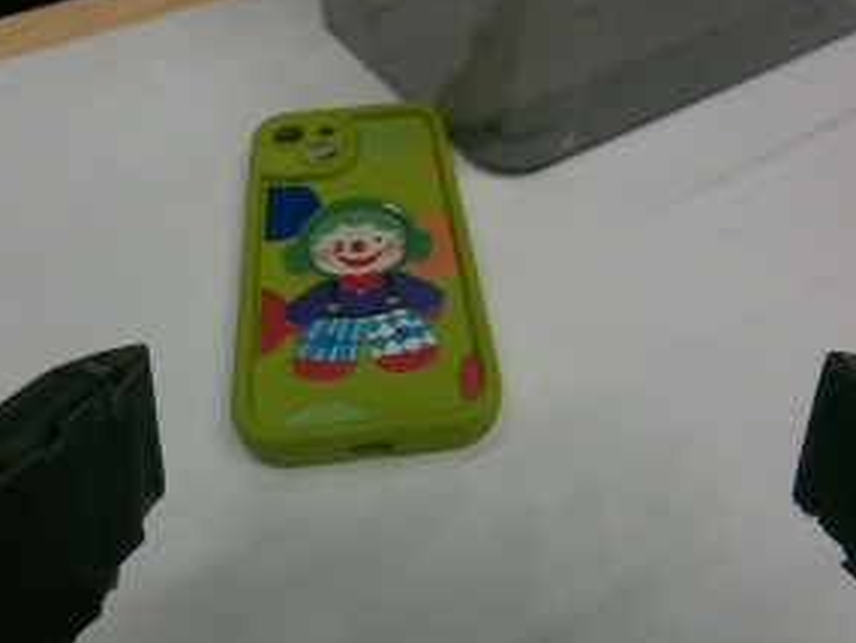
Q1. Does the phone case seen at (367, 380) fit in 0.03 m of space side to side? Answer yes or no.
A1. No

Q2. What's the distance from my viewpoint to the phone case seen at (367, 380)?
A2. 18.6 cm

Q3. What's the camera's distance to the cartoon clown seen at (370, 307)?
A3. 20.2 cm

